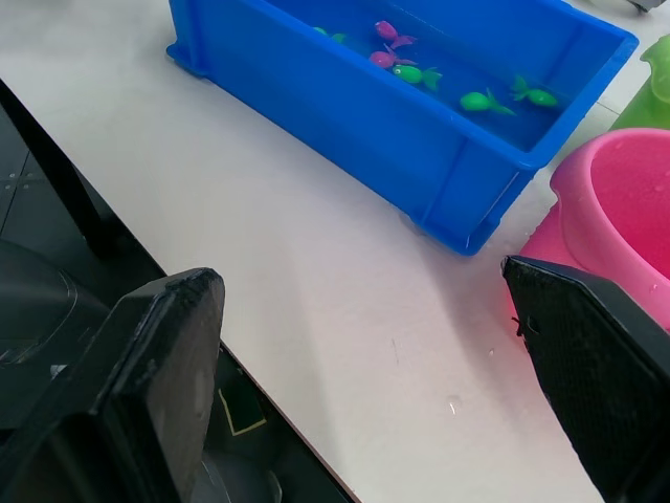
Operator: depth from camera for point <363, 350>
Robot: 224 millimetres
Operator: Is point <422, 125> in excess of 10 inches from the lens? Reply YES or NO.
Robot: NO
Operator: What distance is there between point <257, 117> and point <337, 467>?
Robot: 244 millimetres
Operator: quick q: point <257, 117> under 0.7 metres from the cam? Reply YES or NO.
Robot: YES
